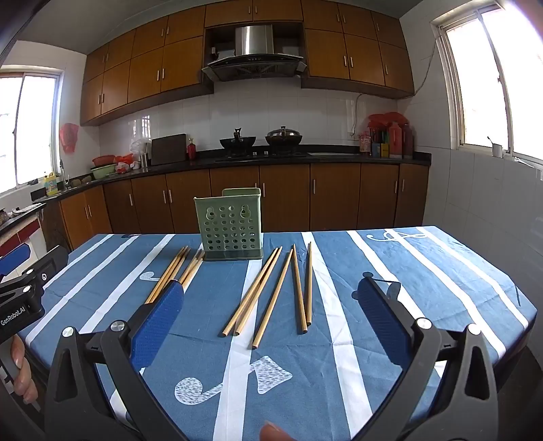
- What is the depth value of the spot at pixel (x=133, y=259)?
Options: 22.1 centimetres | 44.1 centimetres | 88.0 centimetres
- 44.1 centimetres
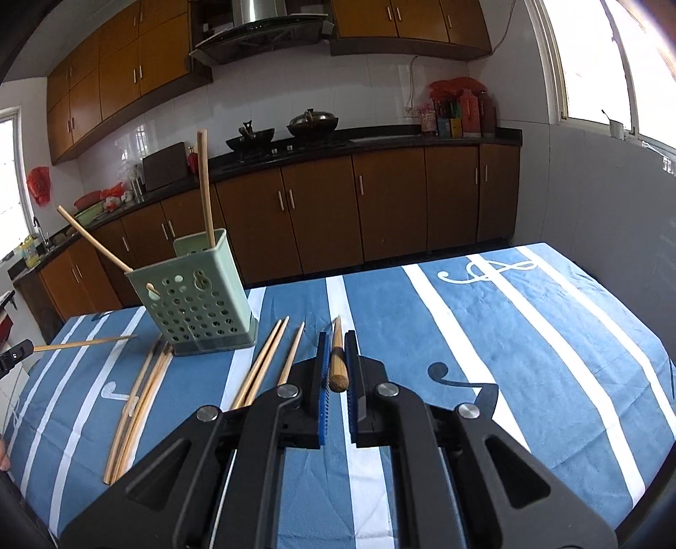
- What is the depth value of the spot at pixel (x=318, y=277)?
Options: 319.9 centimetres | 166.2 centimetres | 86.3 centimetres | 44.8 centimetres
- 166.2 centimetres
